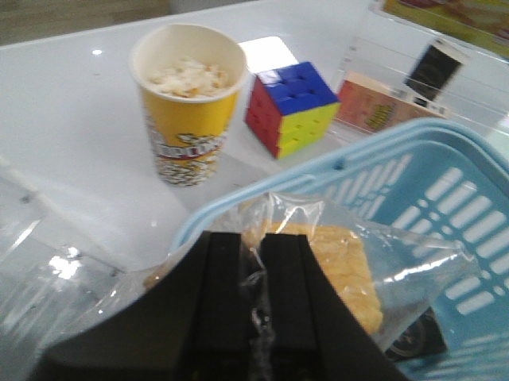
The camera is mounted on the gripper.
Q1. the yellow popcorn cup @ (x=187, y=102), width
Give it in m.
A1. 0.103

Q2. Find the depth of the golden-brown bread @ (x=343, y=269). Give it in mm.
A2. 142

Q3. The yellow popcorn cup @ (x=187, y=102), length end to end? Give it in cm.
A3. 18.3

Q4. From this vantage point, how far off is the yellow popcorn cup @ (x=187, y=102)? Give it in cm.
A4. 36.8

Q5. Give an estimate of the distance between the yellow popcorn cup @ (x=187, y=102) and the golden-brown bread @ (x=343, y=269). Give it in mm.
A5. 266

